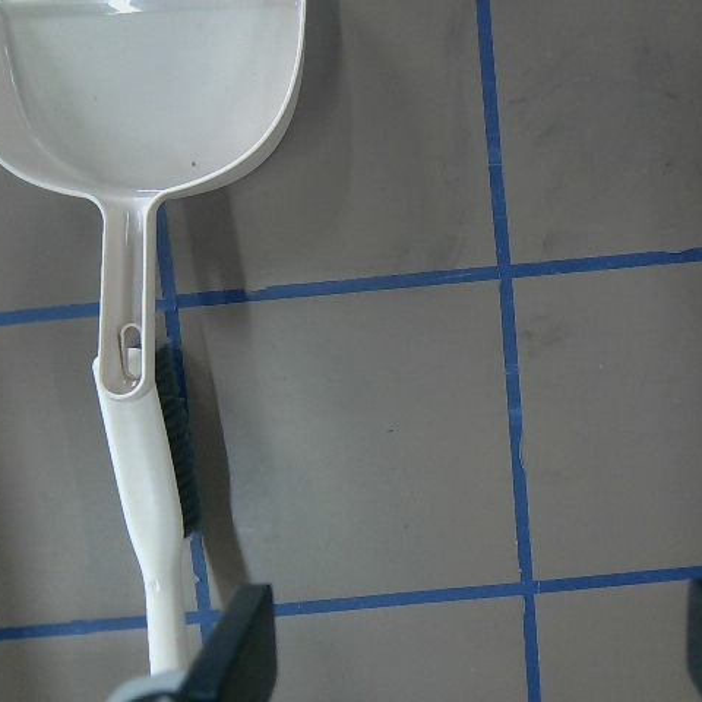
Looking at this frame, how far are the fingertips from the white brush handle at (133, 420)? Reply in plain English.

The white brush handle at (133, 420) lies roughly 35.2 centimeters from the fingertips.

